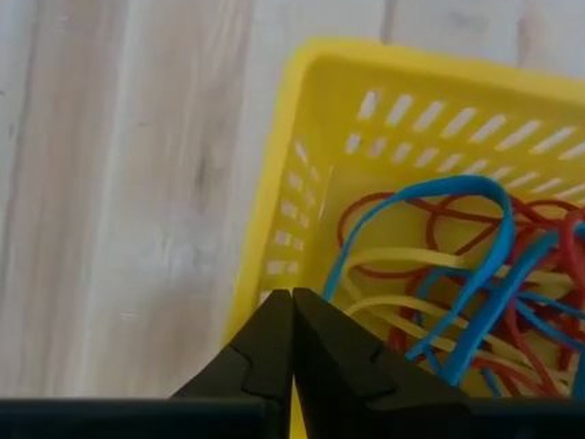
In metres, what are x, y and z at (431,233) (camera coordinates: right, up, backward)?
(0.044, -0.004, -0.145)

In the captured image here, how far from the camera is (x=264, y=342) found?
0.075m

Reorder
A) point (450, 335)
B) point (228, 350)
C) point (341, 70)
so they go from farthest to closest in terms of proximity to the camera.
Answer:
1. point (450, 335)
2. point (341, 70)
3. point (228, 350)

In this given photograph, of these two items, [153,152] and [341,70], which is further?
[153,152]

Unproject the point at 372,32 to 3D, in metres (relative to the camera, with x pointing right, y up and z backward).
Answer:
(0.027, 0.063, -0.154)

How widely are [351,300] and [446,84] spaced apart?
0.073m

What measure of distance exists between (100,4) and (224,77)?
54mm

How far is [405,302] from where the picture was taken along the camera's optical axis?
0.452ft

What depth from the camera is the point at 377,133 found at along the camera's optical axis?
0.126 meters

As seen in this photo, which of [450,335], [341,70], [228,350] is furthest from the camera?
[450,335]

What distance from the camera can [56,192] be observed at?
0.492 ft

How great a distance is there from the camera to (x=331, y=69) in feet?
0.326

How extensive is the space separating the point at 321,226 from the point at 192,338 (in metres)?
0.058

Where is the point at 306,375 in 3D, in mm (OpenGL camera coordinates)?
(3, -30, -86)

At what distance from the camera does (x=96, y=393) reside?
0.145 metres

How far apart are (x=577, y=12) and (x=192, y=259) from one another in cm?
15.1

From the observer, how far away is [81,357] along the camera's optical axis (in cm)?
14.6

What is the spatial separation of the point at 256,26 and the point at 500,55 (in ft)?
0.269

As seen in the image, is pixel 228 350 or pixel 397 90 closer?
pixel 228 350

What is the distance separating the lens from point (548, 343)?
14.2 centimetres

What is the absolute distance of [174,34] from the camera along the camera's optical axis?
0.154m

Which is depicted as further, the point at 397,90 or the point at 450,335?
the point at 450,335

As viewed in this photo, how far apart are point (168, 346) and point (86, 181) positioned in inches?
2.54
